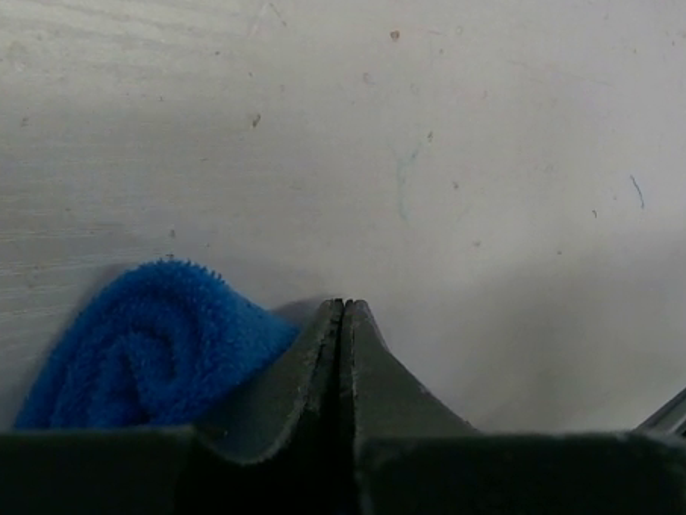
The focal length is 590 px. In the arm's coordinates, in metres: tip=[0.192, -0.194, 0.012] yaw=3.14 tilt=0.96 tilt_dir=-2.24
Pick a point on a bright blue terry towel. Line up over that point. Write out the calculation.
Bright blue terry towel: at (167, 338)
Going straight down, the gripper lands at: (324, 300)
Offset right in the picture ≈ -0.050 m
Offset up in the picture ≈ 0.007 m, ignoring height (the point only appears below the landing spot because of the viewpoint)
Picture right, in the arm's axes = (cos(yaw), sin(yaw)) = (cos(3.14), sin(3.14)) = (-1.000, 0.002)
Picture up, in the arm's axes = (-sin(yaw), cos(yaw)) = (-0.002, -1.000)
Move = offset right × picture right + offset up × picture up = -0.050 × (-1.000, 0.002) + 0.007 × (-0.002, -1.000) = (0.050, -0.007) m
Target = tip + move = (0.192, -0.194) + (0.050, -0.007) = (0.242, -0.201) m
Length of the move = √(0.050² + (-0.007)²) = 0.050 m
Lined up to begin with (within 0.02 m)? 0.050 ≥ 0.02, so no
